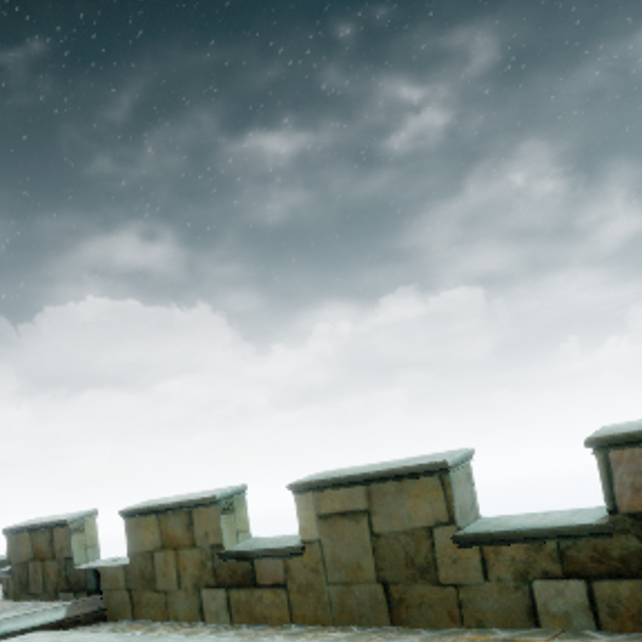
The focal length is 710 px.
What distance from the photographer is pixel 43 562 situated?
12.6m

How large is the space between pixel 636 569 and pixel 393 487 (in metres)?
2.63

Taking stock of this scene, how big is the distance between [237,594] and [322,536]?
5.88 ft

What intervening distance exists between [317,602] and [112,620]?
451 cm

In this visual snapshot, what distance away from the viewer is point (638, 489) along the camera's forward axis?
6665 mm

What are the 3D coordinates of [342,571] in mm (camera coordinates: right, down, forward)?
(235, 3133, 8513)

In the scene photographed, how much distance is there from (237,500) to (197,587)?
1420 millimetres

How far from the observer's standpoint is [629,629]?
6548 mm

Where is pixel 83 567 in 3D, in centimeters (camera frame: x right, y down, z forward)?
(-422, 441, 1184)

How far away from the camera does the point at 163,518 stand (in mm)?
10619

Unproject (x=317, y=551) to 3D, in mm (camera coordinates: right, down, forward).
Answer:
(-68, 2974, 8772)

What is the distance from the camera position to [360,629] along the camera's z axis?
8080 mm

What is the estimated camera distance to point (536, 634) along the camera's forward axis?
682 cm

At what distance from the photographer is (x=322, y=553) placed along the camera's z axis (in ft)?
28.6

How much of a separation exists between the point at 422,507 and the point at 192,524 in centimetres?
390

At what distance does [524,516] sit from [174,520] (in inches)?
208

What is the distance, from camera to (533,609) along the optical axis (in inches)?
279

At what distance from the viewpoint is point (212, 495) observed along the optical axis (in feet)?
32.6
